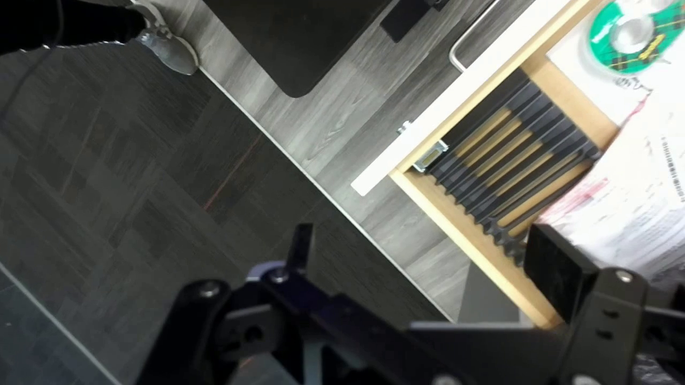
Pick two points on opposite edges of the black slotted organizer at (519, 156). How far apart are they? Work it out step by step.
Physical size ≈ 14.6 cm
Edge pixels: (469, 214), (567, 117)
Apparent size = √((567 − 469)² + (214 − 117)²) = 138 px
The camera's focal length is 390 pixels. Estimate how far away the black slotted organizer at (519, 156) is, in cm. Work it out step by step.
Distance = focal length × physical size / apparent size = 390 × 14.6 / 138 = 41.3 cm
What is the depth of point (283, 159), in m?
1.323
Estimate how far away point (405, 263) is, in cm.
134.2
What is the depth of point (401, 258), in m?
1.340
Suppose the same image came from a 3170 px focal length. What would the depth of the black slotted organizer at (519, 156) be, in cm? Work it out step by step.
Distance = focal length × physical size / apparent size = 3170 × 14.6 / 138 = 335.4 cm
